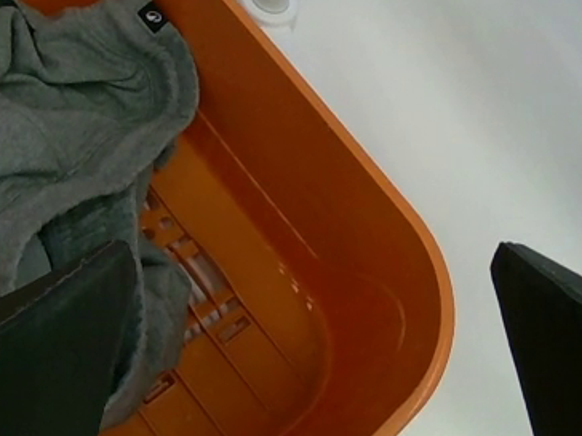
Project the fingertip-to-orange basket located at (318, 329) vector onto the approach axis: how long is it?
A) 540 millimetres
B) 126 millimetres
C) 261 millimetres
B

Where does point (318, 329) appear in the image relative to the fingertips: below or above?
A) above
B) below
B

